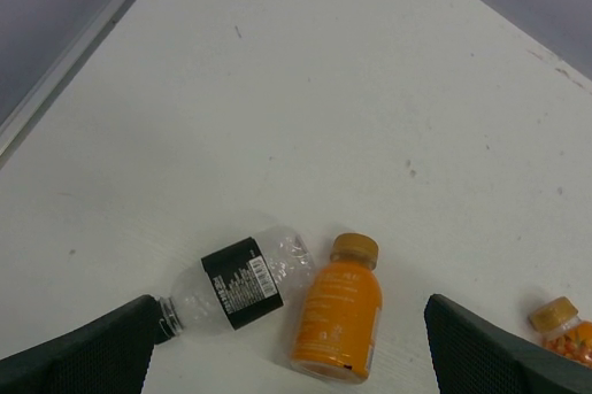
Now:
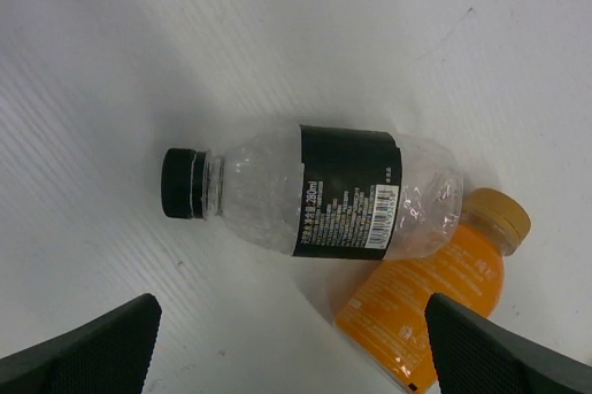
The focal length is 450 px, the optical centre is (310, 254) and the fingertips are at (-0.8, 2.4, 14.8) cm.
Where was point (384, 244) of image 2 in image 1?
[274, 289]
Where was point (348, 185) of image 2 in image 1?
[235, 269]
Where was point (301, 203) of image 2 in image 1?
[215, 292]
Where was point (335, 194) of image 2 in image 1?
[230, 277]
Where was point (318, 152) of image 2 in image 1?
[212, 262]
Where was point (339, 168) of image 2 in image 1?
[226, 264]
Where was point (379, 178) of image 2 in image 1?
[249, 257]
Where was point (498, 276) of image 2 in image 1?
[366, 276]
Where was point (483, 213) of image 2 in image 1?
[341, 249]
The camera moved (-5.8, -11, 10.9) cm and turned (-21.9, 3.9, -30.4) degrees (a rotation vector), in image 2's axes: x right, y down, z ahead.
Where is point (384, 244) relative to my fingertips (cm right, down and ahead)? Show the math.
In image 1: (274, 289)
Lens distortion: small
Without the rotation = (274, 289) rotated by (21.9, -3.9, 30.4) degrees = (275, 87)
Parallax in y = 87 - 244 = -157 px
Pixels from centre = 87 - 254 = -167 px
Depth = (focal length * move down - pixels from centre * move ahead) / parallax = (450 * (-11) - (-167) * 10.9) / (-157) = (-4950 - (-1820.3)) / (-157) = -3129.7 / (-157) = 19.9 cm
Right of the camera = (x - centre x) * depth / focal length = (384 - 310) * 19.9 / 450 = 3.3 cm
Down from the camera = (y - centre y) * depth / focal length = (244 - 254) * 19.9 / 450 = -0.4 cm
Offset = (right, down, depth) - fingertips = (3.3, -0.4, 19.9) - (-0.8, 2.4, 14.8) = (4.1, -2.8, 5.1) cm
Between the fingers? no
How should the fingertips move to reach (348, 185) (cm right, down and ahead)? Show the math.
In image 1: (235, 269)
Lens distortion: small
Without the rotation = (235, 269) rotated by (21.9, -3.9, 30.4) degrees = (248, 44)
Parallax in y = 44 - 185 = -141 px
Pixels from centre = 44 - 254 = -210 px
Depth = (focal length * move down - pixels from centre * move ahead) / parallax = (450 * (-11) - (-210) * 10.9) / (-141) = (-4950 - (-2289)) / (-141) = -2661 / (-141) = 18.9 cm
Right of the camera = (x - centre x) * depth / focal length = (348 - 310) * 18.9 / 450 = 1.6 cm
Down from the camera = (y - centre y) * depth / focal length = (185 - 254) * 18.9 / 450 = -2.9 cm
Offset = (right, down, depth) - fingertips = (1.6, -2.9, 18.9) - (-0.8, 2.4, 14.8) = (2.4, -5.3, 4.1) cm
Between the fingers? no
